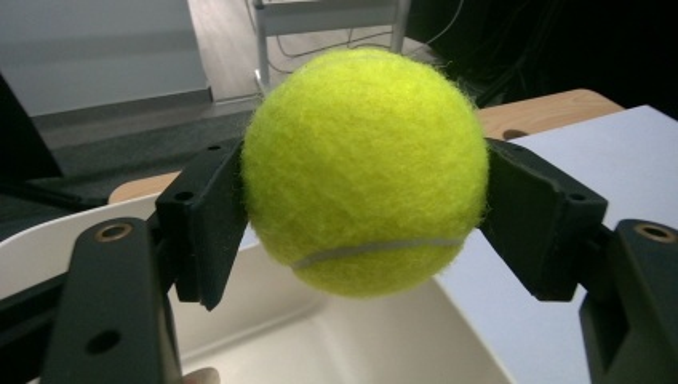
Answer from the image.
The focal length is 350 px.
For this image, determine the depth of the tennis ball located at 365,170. 8 centimeters.
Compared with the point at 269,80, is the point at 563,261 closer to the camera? Yes.
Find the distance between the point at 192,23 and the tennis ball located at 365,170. 172 centimeters.
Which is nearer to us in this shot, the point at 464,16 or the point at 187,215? The point at 187,215.
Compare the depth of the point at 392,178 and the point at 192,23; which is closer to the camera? The point at 392,178.
